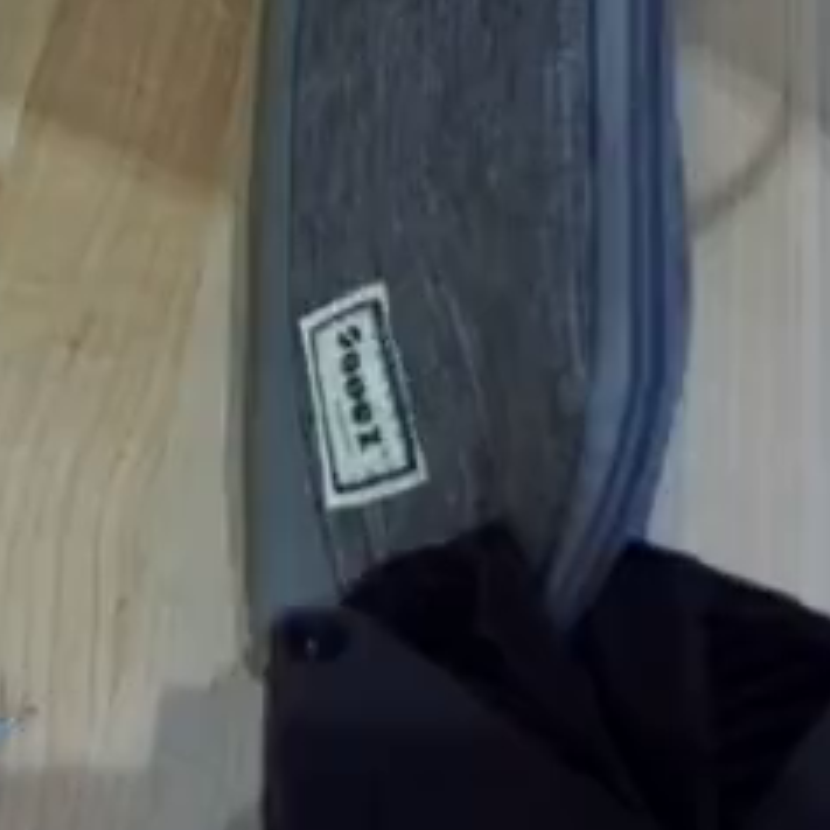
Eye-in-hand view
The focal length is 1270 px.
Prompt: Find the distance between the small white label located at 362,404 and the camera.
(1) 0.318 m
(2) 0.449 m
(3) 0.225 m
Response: (3)

